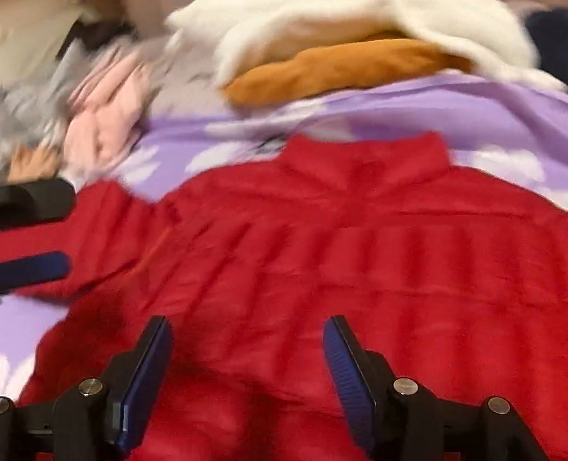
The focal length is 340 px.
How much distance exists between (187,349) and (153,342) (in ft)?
0.399

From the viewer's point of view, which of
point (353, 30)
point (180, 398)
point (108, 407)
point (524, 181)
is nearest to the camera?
point (108, 407)

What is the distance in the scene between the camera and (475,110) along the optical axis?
0.293 meters

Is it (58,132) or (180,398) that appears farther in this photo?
(58,132)

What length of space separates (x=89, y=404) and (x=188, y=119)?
20.33 inches

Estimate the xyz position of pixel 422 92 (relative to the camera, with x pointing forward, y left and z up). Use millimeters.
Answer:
(319, -152, 148)

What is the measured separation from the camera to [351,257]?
22.7 centimetres

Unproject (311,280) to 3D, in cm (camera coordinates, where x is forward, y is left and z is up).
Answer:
(22.1, -1.9, -3.3)

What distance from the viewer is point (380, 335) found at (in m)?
0.173

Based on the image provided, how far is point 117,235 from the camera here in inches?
11.69

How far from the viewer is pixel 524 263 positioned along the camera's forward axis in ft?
0.576

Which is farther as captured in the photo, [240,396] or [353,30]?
[353,30]

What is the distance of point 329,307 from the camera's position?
200 mm

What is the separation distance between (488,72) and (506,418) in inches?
13.50

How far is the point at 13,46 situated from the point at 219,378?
133.8 cm

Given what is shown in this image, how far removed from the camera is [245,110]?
41.5cm

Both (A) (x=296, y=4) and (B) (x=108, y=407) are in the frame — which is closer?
(B) (x=108, y=407)

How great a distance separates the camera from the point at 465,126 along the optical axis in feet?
0.992

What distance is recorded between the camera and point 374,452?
0.064m

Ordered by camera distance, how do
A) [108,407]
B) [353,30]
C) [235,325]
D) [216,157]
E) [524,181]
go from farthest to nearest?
1. [216,157]
2. [353,30]
3. [524,181]
4. [235,325]
5. [108,407]

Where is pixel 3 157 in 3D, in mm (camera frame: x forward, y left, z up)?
(597, 683, 189)

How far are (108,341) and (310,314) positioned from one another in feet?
0.478

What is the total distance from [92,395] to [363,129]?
0.357 meters
